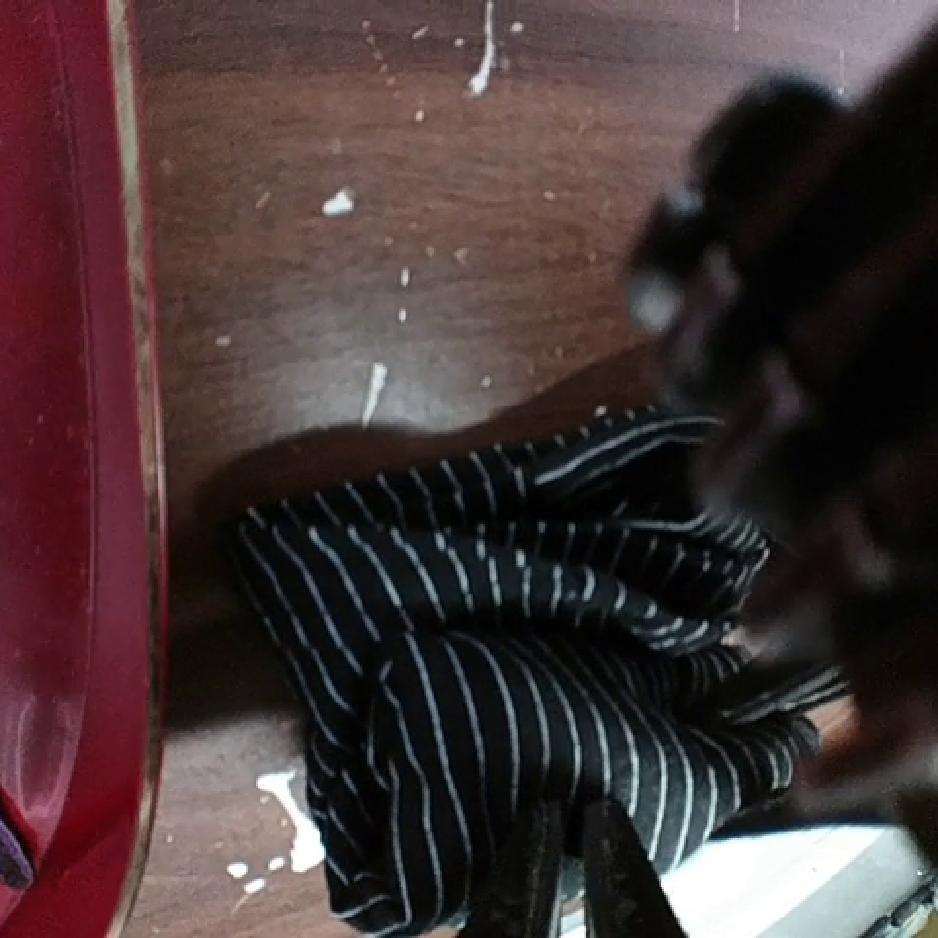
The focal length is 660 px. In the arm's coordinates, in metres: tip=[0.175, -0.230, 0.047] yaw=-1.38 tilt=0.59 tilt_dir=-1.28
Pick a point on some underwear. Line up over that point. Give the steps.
Underwear: pixel (511, 665)
Where the gripper would land: (458, 685)
Offset right in the picture ≈ -0.002 m
Offset up in the picture ≈ 0.024 m
Picture right, in the arm's axes = (cos(yaw), sin(yaw)) = (cos(-1.38), sin(-1.38)) = (0.190, -0.982)
Picture up, in the arm's axes = (-sin(yaw), cos(yaw)) = (0.982, 0.190)
Move = offset right · picture right + offset up · picture up = -0.002 · (0.190, -0.982) + 0.024 · (0.982, 0.190) = (0.023, 0.007) m
New position = tip + move = (0.175, -0.230) + (0.023, 0.007) = (0.198, -0.223) m
Distance to move = √(0.023² + 0.007²) = 0.024 m
Lined up before moving (within 0.02 m)? 0.024 ≥ 0.02, so no
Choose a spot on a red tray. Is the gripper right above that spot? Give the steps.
Red tray: pixel (22, 489)
Where the gripper would land: (458, 685)
Offset right in the picture ≈ -0.064 m
Offset up in the picture ≈ 0.058 m
Picture right, in the arm's axes = (cos(yaw), sin(yaw)) = (cos(-1.38), sin(-1.38)) = (0.190, -0.982)
Picture up, in the arm's axes = (-sin(yaw), cos(yaw)) = (0.982, 0.190)
Move = offset right · picture right + offset up · picture up = -0.064 · (0.190, -0.982) + 0.058 · (0.982, 0.190) = (0.045, 0.074) m
New position = tip + move = (0.175, -0.230) + (0.045, 0.074) = (0.220, -0.156) m
Distance to move = √(0.045² + 0.074²) = 0.087 m
Lined up (within 0.02 m)? 0.087 ≥ 0.02, so no
